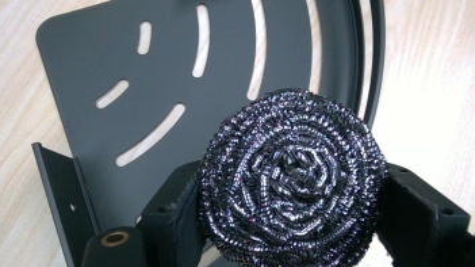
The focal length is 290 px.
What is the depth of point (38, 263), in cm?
17.2
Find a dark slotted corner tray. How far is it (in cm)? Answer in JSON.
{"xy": [99, 193], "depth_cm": 18.1}
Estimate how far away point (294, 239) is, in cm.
8.0
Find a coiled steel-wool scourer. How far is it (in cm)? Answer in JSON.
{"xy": [292, 172], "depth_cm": 8.1}
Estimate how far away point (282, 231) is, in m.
0.08
